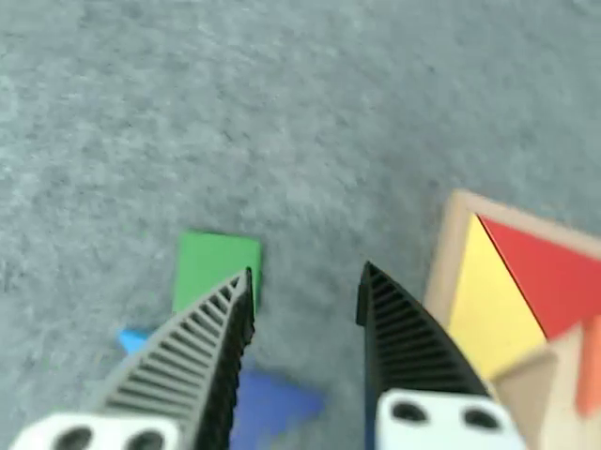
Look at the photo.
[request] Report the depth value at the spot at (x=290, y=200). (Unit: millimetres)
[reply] It's roughly 212 millimetres from the lens.
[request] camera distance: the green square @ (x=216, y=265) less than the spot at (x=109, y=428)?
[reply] No.
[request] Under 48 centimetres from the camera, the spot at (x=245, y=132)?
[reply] Yes.
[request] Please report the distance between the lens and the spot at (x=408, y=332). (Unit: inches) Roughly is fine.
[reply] Looks like 4 inches.
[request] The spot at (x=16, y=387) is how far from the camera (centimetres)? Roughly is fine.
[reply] The depth is 18 centimetres.
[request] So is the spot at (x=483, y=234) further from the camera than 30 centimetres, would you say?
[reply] No.
